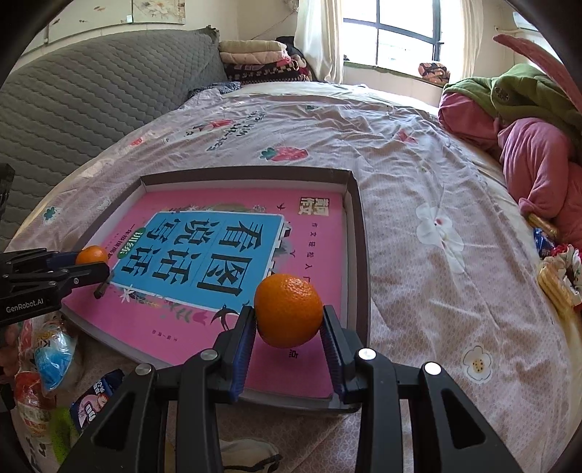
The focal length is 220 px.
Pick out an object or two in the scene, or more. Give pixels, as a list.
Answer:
- grey quilted headboard [91, 95]

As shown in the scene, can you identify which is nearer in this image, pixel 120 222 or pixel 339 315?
pixel 339 315

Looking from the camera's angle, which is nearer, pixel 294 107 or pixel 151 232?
pixel 151 232

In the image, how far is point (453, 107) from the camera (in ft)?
1.557

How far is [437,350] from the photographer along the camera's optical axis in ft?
0.412

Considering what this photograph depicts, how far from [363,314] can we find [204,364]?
0.085 meters

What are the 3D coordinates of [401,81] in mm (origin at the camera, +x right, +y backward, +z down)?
(1302, -1760, -2017)

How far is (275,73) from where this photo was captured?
4.311ft

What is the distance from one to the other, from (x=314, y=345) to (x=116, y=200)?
307 mm

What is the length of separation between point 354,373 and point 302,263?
0.373 ft

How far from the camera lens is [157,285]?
16.8 centimetres

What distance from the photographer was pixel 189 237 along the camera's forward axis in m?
0.208

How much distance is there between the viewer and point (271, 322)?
102 millimetres

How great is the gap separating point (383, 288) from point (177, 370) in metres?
0.151

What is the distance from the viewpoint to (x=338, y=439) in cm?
9.2

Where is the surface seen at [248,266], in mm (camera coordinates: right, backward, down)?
(-33, -180, 10)

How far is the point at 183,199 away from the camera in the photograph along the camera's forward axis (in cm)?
26.2

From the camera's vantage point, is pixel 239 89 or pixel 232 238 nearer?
pixel 232 238
